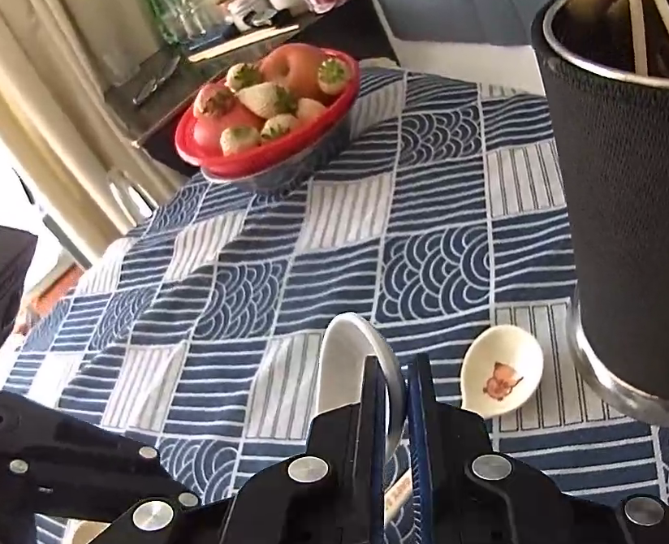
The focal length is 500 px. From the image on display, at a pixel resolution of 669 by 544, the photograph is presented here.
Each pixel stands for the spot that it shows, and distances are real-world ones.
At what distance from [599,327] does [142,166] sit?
106.7cm

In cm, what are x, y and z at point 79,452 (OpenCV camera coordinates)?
(-9.4, 6.6, 15.7)

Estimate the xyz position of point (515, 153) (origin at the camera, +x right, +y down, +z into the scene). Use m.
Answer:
(0.134, -0.087, 0.347)

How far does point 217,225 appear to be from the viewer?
0.458 meters

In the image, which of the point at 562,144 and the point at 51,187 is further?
the point at 51,187

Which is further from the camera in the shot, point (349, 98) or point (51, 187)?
point (51, 187)

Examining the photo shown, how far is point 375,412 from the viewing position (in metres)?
0.098

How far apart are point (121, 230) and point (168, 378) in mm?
867

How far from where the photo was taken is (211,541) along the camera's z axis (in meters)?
0.072

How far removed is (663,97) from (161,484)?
19.4 cm

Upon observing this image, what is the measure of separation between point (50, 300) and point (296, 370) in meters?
1.767

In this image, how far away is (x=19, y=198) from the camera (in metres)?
1.310

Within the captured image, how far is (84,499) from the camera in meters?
0.145

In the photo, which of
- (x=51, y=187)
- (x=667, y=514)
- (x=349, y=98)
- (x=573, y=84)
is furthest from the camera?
(x=51, y=187)

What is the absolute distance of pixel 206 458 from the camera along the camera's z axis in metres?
0.285

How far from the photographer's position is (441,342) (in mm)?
267

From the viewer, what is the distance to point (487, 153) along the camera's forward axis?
0.361m

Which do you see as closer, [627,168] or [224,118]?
[627,168]

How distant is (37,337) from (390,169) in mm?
430

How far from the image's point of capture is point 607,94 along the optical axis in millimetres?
105

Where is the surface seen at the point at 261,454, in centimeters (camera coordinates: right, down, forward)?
(-4.3, 10.4, 27.2)

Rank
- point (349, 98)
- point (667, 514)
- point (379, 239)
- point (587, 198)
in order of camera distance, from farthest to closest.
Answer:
1. point (349, 98)
2. point (379, 239)
3. point (587, 198)
4. point (667, 514)

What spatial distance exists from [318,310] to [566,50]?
237 mm
